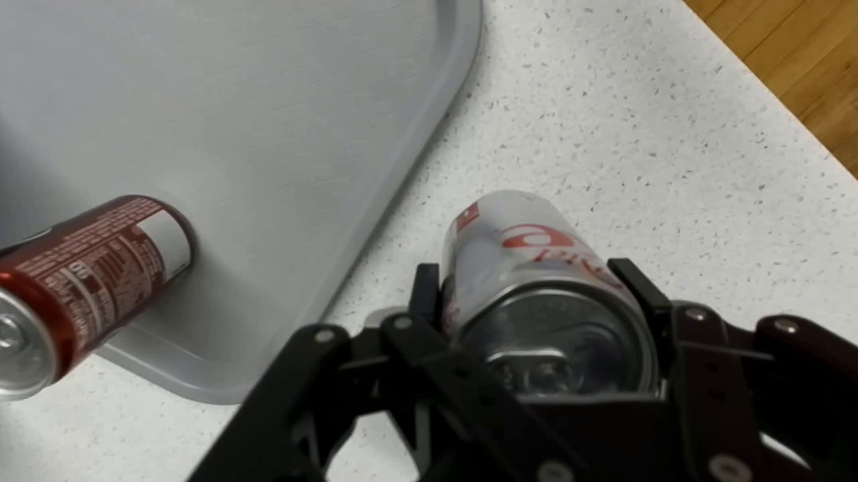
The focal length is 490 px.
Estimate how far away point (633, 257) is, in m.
0.268
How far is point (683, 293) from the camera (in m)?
0.273
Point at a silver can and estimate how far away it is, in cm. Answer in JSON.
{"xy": [543, 313], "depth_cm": 13.3}
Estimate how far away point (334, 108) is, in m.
0.249
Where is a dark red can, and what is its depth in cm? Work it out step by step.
Pixel: (84, 273)
Endpoints: (31, 236), (112, 333)
Span in the image = sqrt((112 - 31)^2 + (333 - 236)^2) = 126 px
True span ≈ 5.2 cm
Distance = focal length * true span / span in the image = 490 * 5.2 / 126 = 20.2 cm
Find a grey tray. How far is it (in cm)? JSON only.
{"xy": [249, 109], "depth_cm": 25.3}
